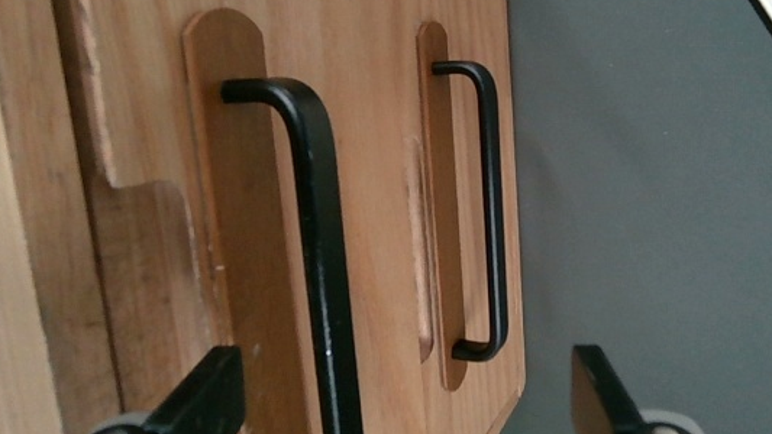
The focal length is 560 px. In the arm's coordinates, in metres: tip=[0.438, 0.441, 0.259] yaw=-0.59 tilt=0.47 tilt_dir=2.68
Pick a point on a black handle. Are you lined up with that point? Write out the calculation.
Black handle: pixel (467, 350)
Going straight down, the gripper lands at: (600, 170)
Offset right in the picture ≈ -0.045 m
Offset up in the picture ≈ -0.083 m
Picture right, in the arm's axes = (cos(yaw), sin(yaw)) = (cos(-0.59), sin(-0.59)) = (0.831, -0.556)
Picture up, in the arm's axes = (-sin(yaw), cos(yaw)) = (0.556, 0.831)
Move = offset right · picture right + offset up · picture up = -0.045 · (0.831, -0.556) + (-0.083) · (0.556, 0.831) = (-0.084, -0.044) m
Target = tip + move = (0.438, 0.441) + (-0.084, -0.044) = (0.354, 0.397) m
Distance to move = √((-0.084)² + (-0.044)²) = 0.095 m
Lined up (within 0.02 m)? 0.095 ≥ 0.02, so no
